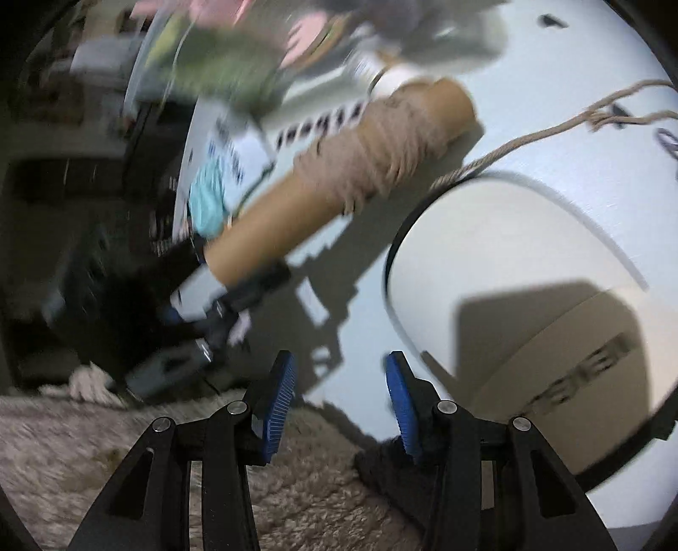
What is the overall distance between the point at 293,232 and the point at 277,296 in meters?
0.173

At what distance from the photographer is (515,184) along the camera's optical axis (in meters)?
0.131

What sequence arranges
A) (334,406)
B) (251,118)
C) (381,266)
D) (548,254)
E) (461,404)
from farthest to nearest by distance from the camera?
(251,118) → (334,406) → (381,266) → (461,404) → (548,254)

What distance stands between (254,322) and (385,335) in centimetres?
19.1

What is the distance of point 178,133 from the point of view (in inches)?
44.63

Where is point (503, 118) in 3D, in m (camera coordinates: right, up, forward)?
(0.112, 0.121, 0.126)

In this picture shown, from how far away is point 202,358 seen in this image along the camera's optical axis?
0.416 ft

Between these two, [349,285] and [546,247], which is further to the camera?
[349,285]

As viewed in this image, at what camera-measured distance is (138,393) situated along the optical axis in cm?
11.5

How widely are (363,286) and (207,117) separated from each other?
0.580 meters

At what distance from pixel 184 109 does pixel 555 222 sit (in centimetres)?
167.7

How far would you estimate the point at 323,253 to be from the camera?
240 millimetres

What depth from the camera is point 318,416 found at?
256 mm

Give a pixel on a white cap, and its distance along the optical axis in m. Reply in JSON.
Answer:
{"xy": [529, 305], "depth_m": 0.133}

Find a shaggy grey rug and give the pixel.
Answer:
[126,444]

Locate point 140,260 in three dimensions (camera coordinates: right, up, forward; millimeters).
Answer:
(-1861, 295, 1881)

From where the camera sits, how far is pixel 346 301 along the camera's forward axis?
0.743ft

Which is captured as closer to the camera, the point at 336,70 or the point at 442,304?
the point at 442,304

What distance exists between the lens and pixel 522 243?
13.3 cm
